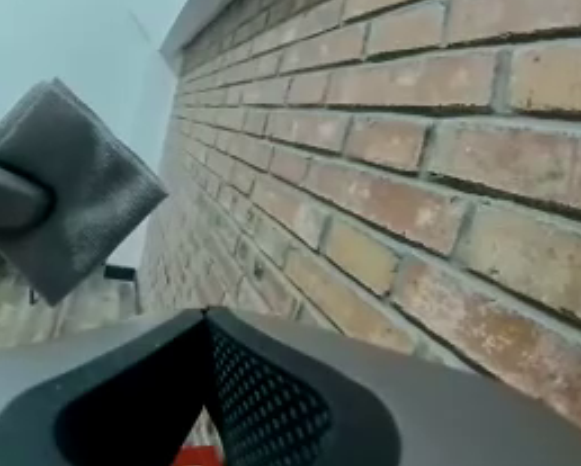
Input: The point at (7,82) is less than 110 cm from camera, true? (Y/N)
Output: N
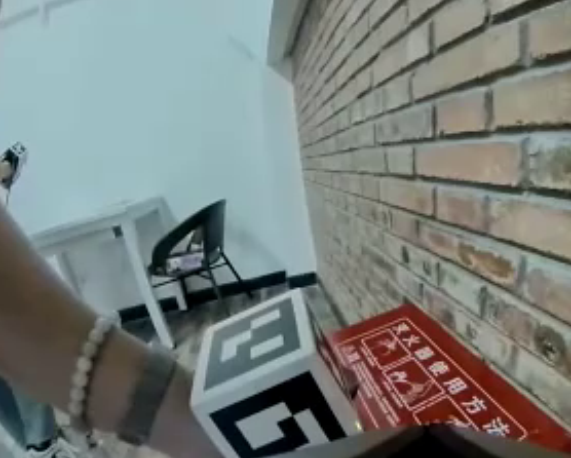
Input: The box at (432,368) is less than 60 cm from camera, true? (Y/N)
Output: Y
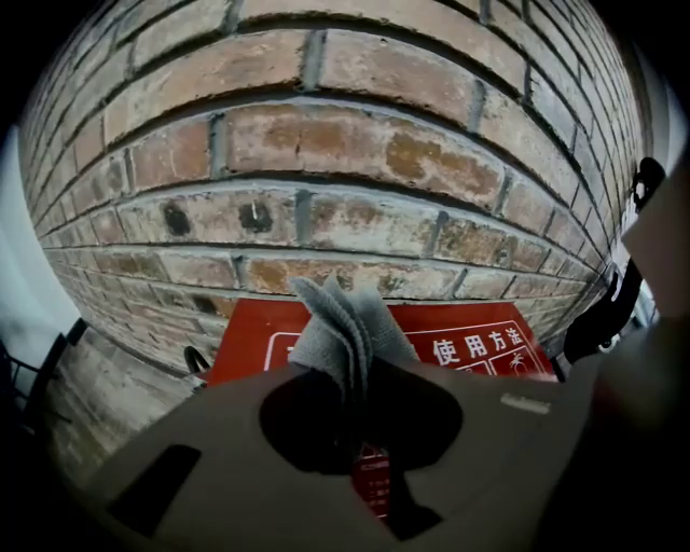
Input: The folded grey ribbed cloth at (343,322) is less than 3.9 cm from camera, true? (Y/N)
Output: N
